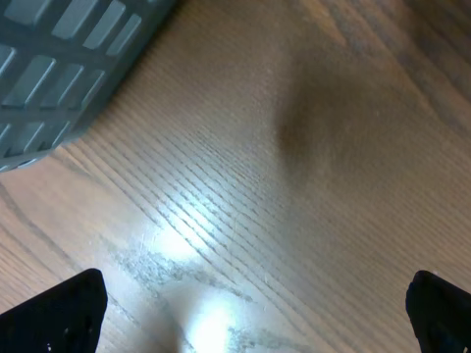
Should the arm shift up or down, in the image from its camera, to be aimed at the grey basket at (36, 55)? Answer: up
i need the depth for the grey basket Answer: 12.4 cm
What lateral offset separates the grey basket from the gripper's fingertips? Answer: left 8.5 cm
